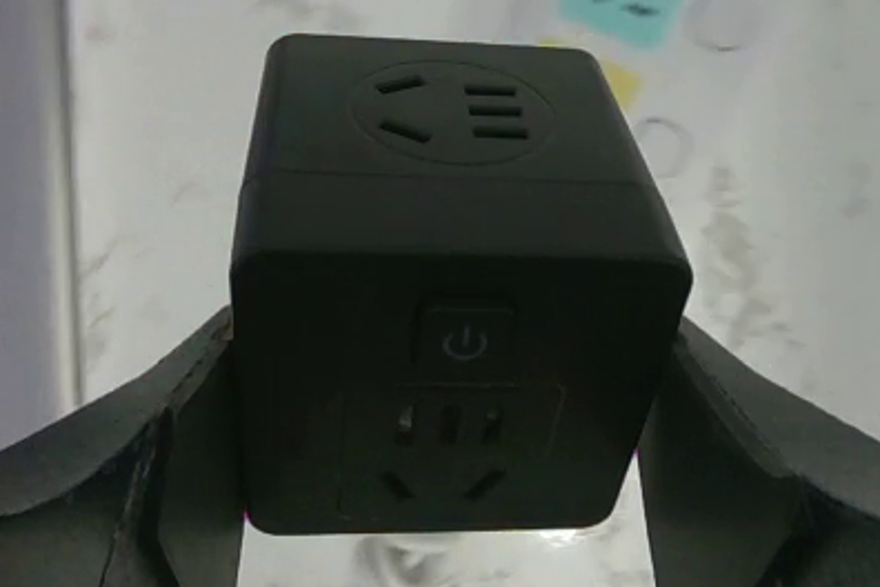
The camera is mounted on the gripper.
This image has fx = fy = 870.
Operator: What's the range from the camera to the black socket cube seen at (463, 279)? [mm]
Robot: approx. 106 mm
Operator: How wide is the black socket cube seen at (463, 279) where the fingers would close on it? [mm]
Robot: approx. 57 mm
